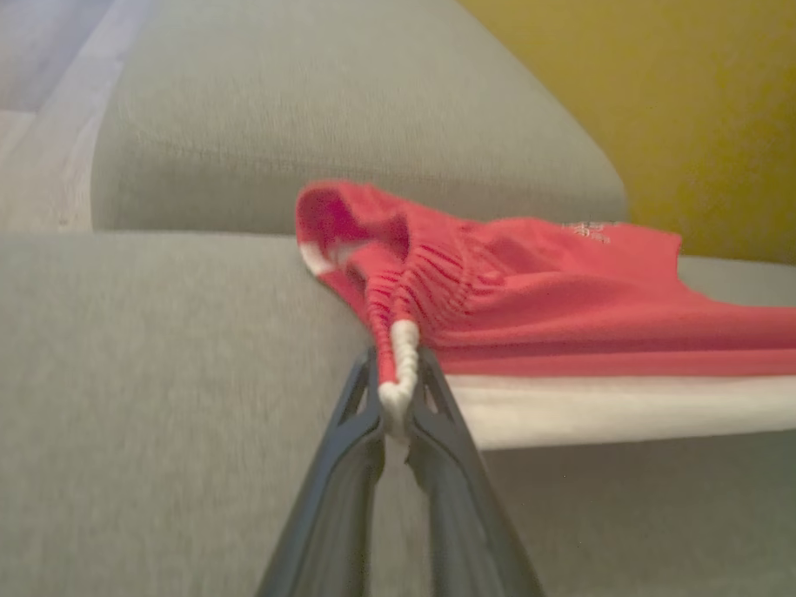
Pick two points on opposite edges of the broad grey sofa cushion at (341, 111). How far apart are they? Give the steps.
Physical span ≈ 49.8 cm
Opposite edges: (107, 111), (566, 111)
Span in pixels = 566 − 107 = 459 px
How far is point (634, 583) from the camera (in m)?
0.138
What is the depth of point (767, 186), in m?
0.416
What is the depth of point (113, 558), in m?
0.115
